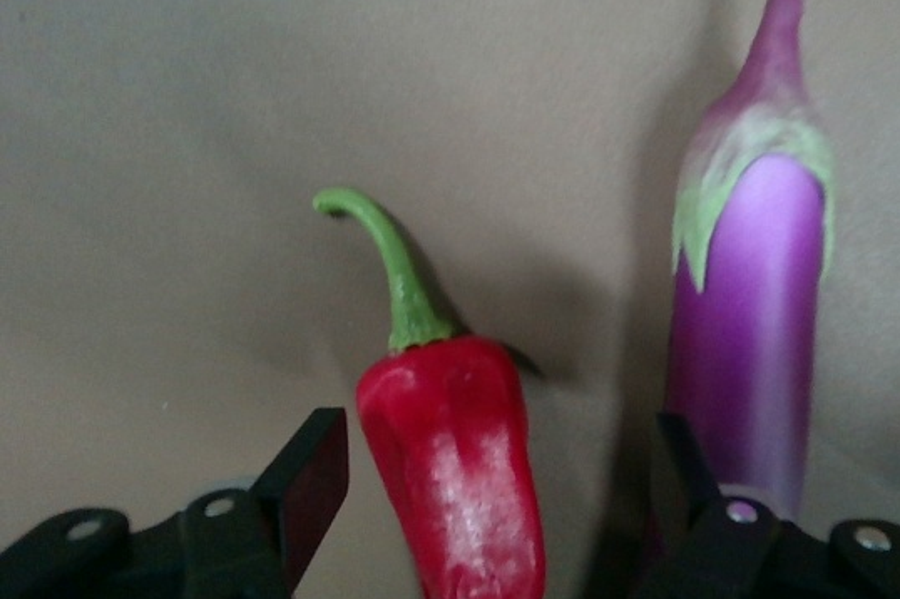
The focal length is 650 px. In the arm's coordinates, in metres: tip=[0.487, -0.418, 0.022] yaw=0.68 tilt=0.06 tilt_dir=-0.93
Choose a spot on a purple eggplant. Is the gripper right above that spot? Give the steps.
Purple eggplant: at (753, 313)
Where the gripper would land: (499, 464)
Gap right in the picture ≈ 0.058 m
Gap up in the picture ≈ 0.043 m
Picture right, in the arm's axes = (cos(yaw), sin(yaw)) = (cos(0.68), sin(0.68)) = (0.778, 0.629)
Picture up, in the arm's axes = (-sin(yaw), cos(yaw)) = (-0.629, 0.778)
Move = gap right * picture right + gap up * picture up = 0.058 * (0.778, 0.629) + 0.043 * (-0.629, 0.778) = (0.018, 0.070) m
Goal = tip + move = (0.487, -0.418) + (0.018, 0.070) = (0.505, -0.348) m
Distance to move = sqrt(0.018^2 + 0.070^2) = 0.072 m
Lined up (within 0.02 m)? 0.072 >= 0.02, so no
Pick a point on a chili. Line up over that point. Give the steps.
Chili: at (452, 479)
Where the gripper would land: (499, 464)
Gap right in the picture ≈ -0.011 m
Gap up in the picture ≈ 0.000 m
Picture right, in the arm's axes = (cos(yaw), sin(yaw)) = (cos(0.68), sin(0.68)) = (0.778, 0.629)
Picture up, in the arm's axes = (-sin(yaw), cos(yaw)) = (-0.629, 0.778)
Move = gap right * picture right + gap up * picture up = -0.011 * (0.778, 0.629) + 0.000 * (-0.629, 0.778) = (-0.009, -0.007) m
Goal = tip + move = (0.487, -0.418) + (-0.009, -0.007) = (0.478, -0.425) m
Distance to move = sqrt((-0.009)^2 + (-0.007)^2) = 0.011 m
Lined up before the move (within 0.02 m)? 0.011 < 0.02, so yes
